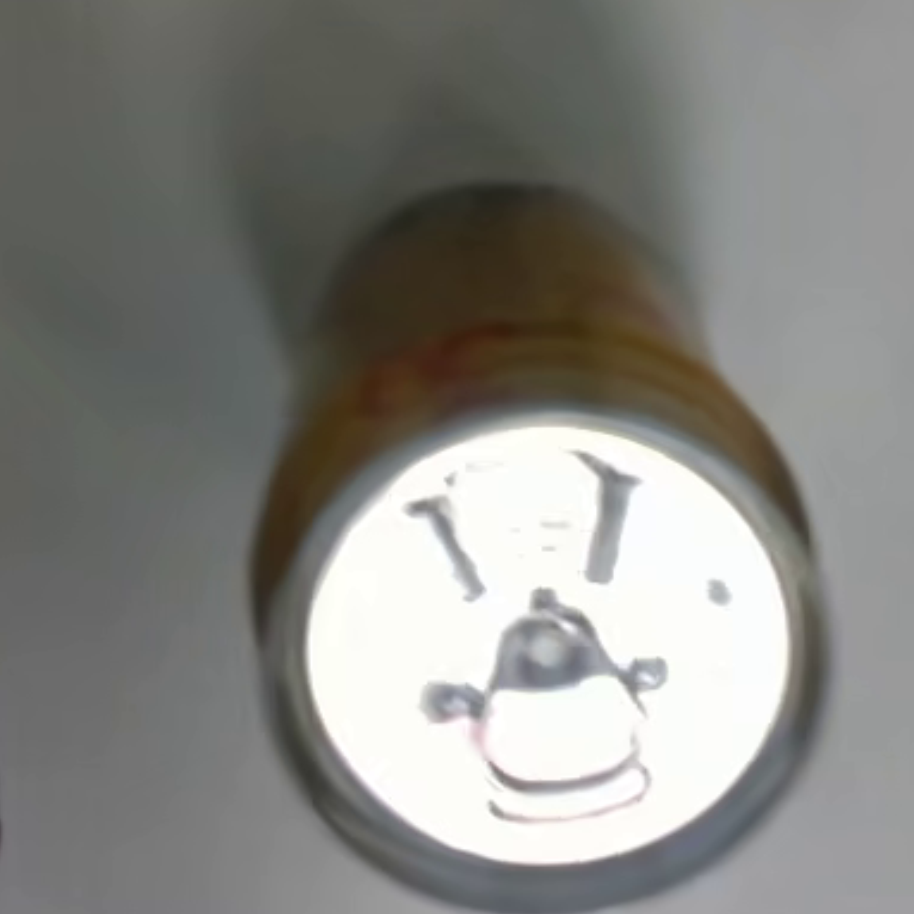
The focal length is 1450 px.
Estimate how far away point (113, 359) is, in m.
0.227
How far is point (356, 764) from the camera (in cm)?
15.2
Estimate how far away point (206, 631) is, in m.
0.243
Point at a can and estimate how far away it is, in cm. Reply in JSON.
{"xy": [533, 581], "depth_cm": 14.8}
